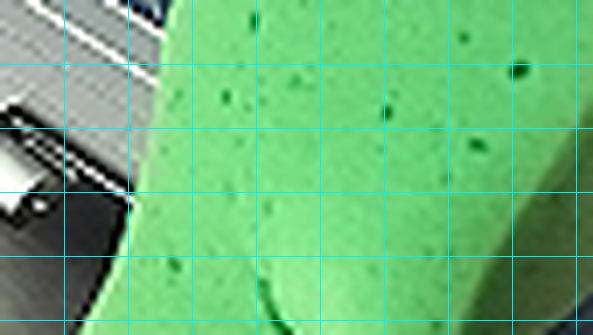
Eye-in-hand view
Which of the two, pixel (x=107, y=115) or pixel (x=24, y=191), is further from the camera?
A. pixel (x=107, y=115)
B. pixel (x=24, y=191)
A.
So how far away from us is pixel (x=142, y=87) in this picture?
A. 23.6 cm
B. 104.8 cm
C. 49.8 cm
B.
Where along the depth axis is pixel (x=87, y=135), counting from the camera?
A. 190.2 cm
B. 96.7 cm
B.
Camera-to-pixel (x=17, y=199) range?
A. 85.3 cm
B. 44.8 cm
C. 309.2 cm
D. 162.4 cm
A.
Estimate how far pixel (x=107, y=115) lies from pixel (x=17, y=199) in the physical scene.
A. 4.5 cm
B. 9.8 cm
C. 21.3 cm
C.
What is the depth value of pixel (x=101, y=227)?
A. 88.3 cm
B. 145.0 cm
A.
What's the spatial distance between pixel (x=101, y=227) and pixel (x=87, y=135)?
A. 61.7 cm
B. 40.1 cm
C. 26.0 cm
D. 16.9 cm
D.
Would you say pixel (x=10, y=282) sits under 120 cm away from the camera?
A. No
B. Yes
B.
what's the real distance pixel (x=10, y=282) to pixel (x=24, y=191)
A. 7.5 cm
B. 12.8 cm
B.
